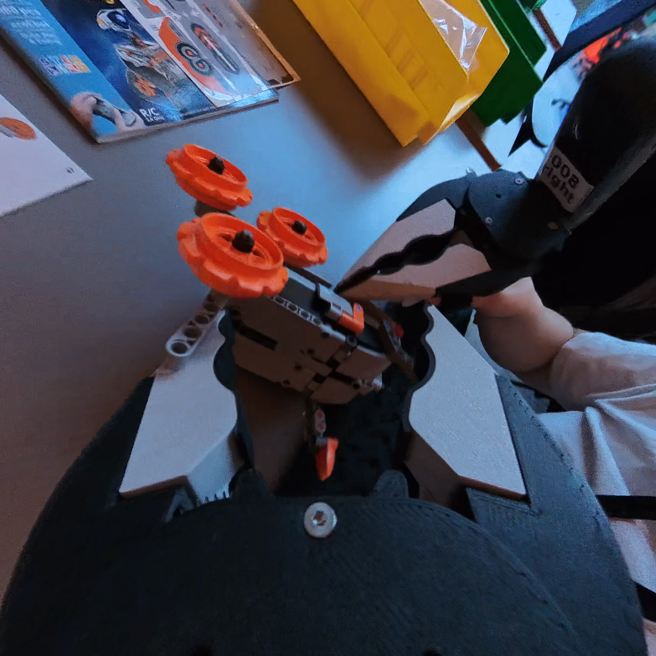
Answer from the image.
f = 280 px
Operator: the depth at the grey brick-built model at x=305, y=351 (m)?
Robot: approximately 0.165 m
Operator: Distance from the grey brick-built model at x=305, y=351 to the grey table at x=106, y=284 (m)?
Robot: approximately 0.134 m
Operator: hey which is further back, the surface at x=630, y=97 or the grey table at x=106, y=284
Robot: the grey table at x=106, y=284
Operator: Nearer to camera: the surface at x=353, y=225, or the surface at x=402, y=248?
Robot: the surface at x=402, y=248
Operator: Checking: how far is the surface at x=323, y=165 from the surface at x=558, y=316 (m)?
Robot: approximately 0.340 m
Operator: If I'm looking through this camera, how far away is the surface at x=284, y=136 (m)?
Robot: approximately 0.282 m
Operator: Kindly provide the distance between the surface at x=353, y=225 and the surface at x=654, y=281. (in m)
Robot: approximately 0.698 m
